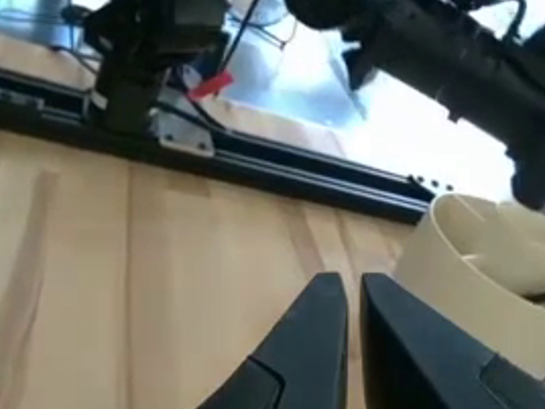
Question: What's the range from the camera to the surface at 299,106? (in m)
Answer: 3.080 meters or so.

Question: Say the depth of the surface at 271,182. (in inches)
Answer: Maybe 24.2 inches.

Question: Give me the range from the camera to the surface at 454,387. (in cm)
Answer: Looks like 6.8 centimeters.

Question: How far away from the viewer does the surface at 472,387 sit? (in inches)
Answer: I'd estimate 2.6 inches.

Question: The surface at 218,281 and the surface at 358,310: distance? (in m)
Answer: About 0.109 meters, straight-line.

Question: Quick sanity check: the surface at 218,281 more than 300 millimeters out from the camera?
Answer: Yes

